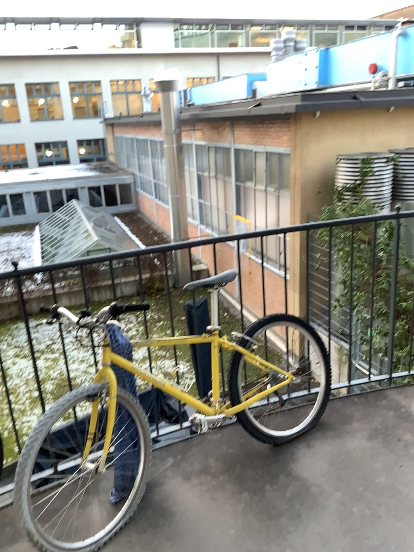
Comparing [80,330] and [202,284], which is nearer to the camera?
[80,330]

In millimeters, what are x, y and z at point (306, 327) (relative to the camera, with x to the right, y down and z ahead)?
(533, 308, 2447)

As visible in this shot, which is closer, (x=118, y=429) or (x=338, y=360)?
(x=118, y=429)

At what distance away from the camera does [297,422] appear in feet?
7.95

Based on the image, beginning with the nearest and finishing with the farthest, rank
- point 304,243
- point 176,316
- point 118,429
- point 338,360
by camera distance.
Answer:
point 118,429 → point 176,316 → point 304,243 → point 338,360

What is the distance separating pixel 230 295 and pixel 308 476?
0.90 meters

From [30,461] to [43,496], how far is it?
0.81ft

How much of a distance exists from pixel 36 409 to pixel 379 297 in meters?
1.83

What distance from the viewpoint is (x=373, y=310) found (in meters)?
2.57

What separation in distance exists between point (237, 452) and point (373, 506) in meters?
0.64

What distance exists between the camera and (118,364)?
190cm

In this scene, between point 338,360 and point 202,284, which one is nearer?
point 202,284

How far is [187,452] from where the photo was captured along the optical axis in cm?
225

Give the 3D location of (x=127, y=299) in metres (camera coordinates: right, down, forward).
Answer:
(-0.35, 0.13, 2.06)

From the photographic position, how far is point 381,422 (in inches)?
94.0

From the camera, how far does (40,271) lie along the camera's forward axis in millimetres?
1894

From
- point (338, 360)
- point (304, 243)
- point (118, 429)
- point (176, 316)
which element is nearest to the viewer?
point (118, 429)

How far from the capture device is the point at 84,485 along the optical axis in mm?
1800

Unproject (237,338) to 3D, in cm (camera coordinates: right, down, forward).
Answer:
(16, 34, 230)

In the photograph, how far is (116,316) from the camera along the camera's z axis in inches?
75.9

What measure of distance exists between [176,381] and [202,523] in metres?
0.58

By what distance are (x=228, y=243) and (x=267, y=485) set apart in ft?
3.64

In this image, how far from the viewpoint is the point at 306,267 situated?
7.87 feet
